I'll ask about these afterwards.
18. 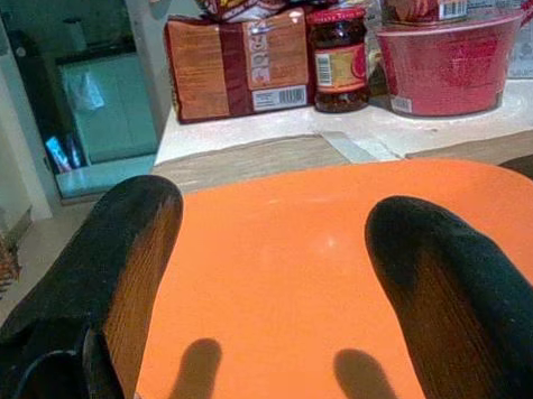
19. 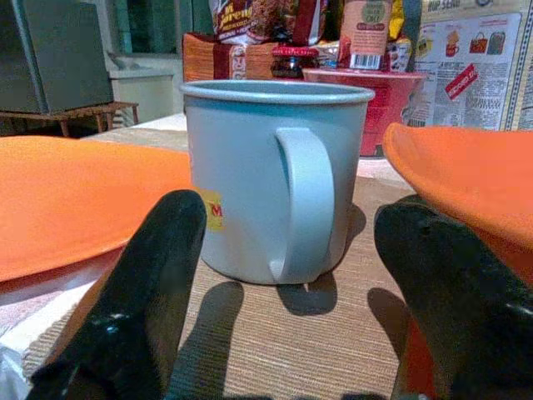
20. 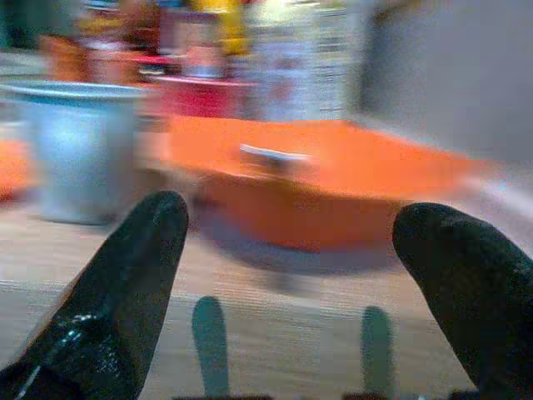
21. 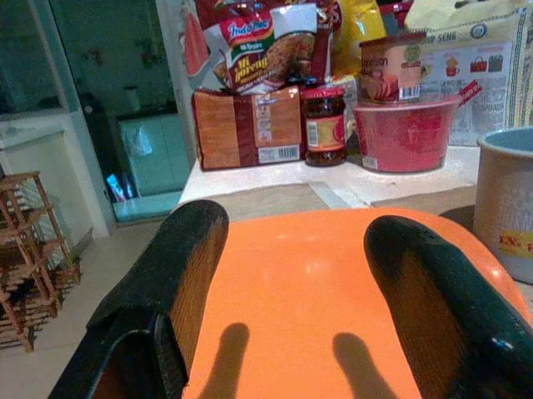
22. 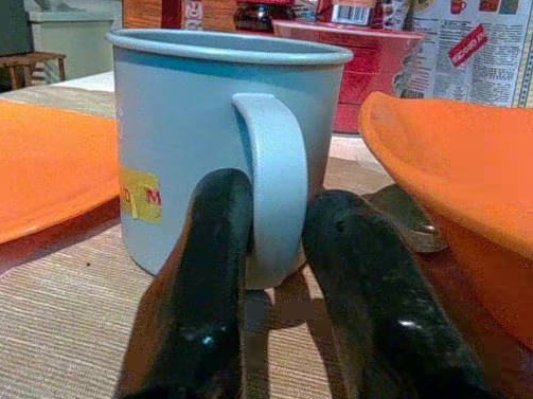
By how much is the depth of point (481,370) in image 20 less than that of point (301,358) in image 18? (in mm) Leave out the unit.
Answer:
108
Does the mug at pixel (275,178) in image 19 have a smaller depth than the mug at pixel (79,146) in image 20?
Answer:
Yes
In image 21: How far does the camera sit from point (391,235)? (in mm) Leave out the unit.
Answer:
91
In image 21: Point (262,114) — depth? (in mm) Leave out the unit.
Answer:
502
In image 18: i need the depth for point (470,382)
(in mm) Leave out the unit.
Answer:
69
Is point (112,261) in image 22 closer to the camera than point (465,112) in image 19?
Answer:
Yes
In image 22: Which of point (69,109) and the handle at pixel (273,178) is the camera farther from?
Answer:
point (69,109)
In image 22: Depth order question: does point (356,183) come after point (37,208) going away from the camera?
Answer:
Yes
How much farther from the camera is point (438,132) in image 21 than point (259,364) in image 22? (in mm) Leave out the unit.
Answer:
272
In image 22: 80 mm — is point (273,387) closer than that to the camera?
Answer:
No
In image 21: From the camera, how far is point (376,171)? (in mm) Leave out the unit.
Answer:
442
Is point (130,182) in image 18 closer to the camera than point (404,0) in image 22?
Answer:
Yes
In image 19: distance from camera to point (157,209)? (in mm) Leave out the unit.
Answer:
86
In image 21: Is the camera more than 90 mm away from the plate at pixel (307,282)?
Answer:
Yes
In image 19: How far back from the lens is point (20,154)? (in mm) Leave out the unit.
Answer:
277
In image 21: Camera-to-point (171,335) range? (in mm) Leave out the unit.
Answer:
63
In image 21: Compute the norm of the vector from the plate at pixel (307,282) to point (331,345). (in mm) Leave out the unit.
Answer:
56
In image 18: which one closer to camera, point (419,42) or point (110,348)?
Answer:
point (110,348)
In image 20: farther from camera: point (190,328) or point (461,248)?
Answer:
point (190,328)
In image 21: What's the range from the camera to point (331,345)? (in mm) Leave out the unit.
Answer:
171
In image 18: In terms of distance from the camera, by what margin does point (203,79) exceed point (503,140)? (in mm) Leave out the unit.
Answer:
157
